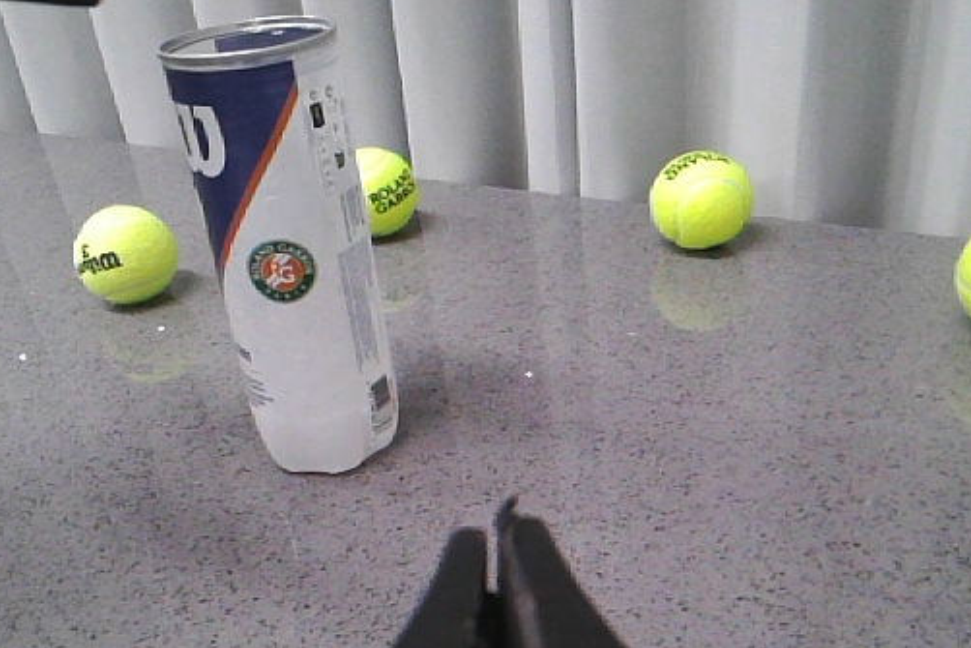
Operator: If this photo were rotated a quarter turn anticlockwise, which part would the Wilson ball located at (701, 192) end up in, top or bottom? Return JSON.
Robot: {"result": "top"}
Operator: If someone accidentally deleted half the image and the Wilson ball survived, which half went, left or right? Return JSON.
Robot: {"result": "left"}
